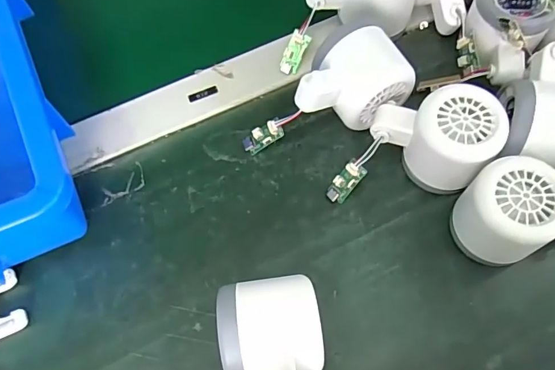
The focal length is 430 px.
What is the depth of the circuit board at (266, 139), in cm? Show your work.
Opposite edges: (244, 150), (282, 126)
Real size ≈ 3.2 cm
Apparent size = √((282 − 244)² + (150 − 126)²) = 45 px
Depth = focal length × real size ÷ apparent size = 430 × 3.2 ÷ 45 = 30.6 cm
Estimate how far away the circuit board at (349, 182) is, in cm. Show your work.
Opposite edges: (360, 165), (330, 201)
Real size ≈ 3.4 cm
Apparent size = √((360 − 330)² + (201 − 165)²) = 47 px
Depth = focal length × real size ÷ apparent size = 430 × 3.4 ÷ 47 = 31.1 cm
